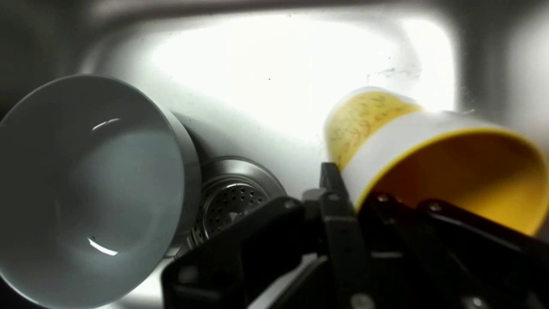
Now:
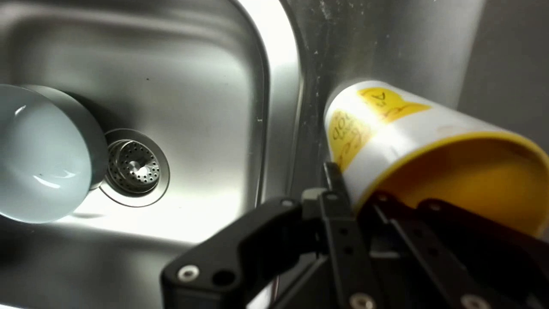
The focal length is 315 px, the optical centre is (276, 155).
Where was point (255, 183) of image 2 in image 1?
hidden
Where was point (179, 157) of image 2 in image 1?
hidden
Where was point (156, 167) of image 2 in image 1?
hidden
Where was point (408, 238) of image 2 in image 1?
on the gripper
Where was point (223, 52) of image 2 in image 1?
[387, 29]
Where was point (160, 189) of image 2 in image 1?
hidden
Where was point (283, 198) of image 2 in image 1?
on the gripper
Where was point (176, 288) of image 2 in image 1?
on the gripper
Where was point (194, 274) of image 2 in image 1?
on the gripper
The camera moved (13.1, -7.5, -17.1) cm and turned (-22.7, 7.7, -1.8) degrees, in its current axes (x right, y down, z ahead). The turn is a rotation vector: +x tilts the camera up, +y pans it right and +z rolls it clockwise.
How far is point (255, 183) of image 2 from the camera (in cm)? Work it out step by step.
Match in image 1: hidden, so can't triangulate
Depth ~ 43.3 cm
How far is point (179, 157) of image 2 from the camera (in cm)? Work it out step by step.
Match in image 1: hidden, so can't triangulate
Depth ~ 43.8 cm
